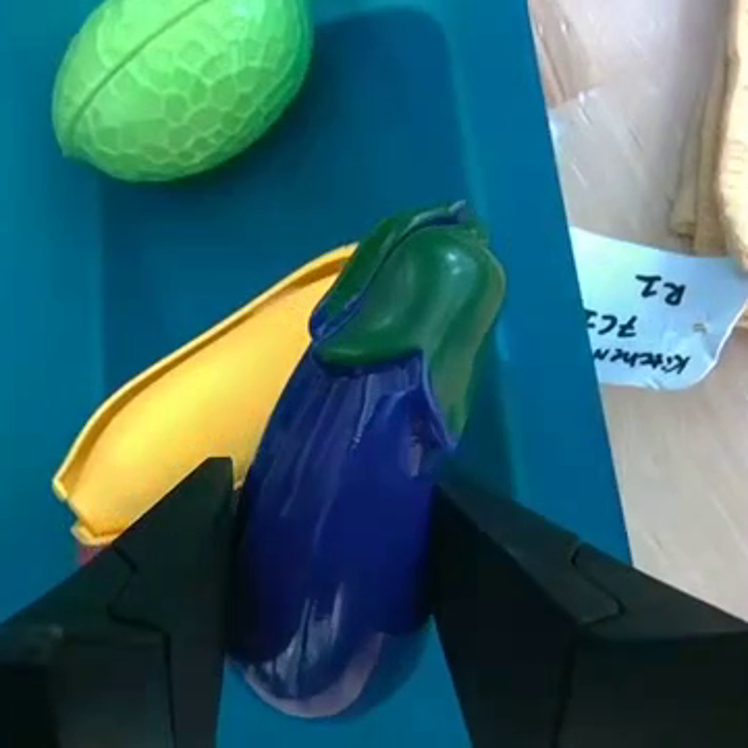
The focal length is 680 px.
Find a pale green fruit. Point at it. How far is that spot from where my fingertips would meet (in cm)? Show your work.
Where the fingertips would meet: pixel (341, 487), depth ≈ 10.9 cm
Pale green fruit: pixel (183, 69), depth ≈ 14.7 cm
Ahead = object depth − fingertip depth = 14.7 − 10.9 = 3.8 cm
Right of the fingertips ≈ -3.1 cm
Down from the fingertips ≈ -8.4 cm
Distance = √(ahead² + right² + down²) = √(3.8² + (-3.1)² + (-8.4)²) = 9.7 cm
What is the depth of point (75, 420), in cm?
18.0
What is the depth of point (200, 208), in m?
0.194
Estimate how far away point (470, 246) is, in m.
0.090
